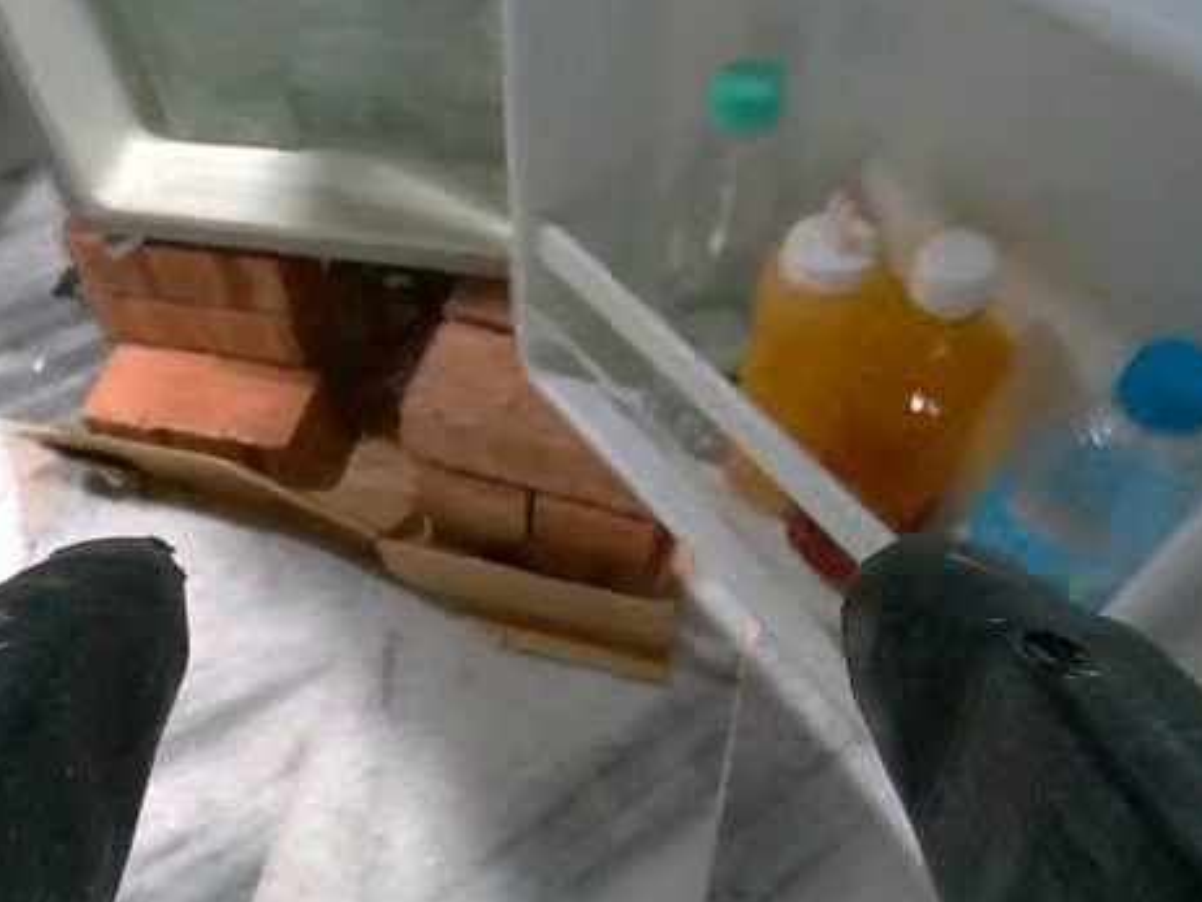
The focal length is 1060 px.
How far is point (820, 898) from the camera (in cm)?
75.9
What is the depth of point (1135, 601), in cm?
36.9
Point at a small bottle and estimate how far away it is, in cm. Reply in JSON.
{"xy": [1096, 492], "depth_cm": 39.4}
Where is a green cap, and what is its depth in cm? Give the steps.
Pixel: (747, 89)
Endpoints: (711, 97), (784, 97)
Span in pixels = 784 - 711 = 73 px
True span ~ 2.9 cm
Distance = focal length * true span / span in pixels = 1060 * 2.9 / 73 = 42.1 cm
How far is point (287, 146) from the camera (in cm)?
86.6
